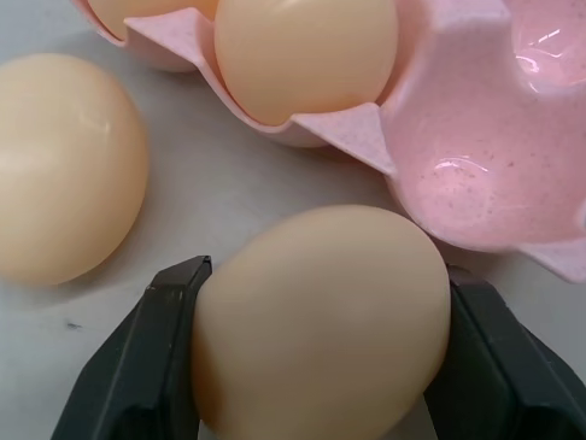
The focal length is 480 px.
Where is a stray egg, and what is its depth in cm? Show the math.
Location: (321, 324)
Opposite edges: (193, 336), (446, 336)
Apparent span = 446 − 193 = 253 px
Real span ≈ 4.0 cm
Distance = focal length × real span ÷ apparent span = 480 × 4.0 ÷ 253 = 7.6 cm
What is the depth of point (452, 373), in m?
0.074
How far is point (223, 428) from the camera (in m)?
0.076
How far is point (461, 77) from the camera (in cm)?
9.9
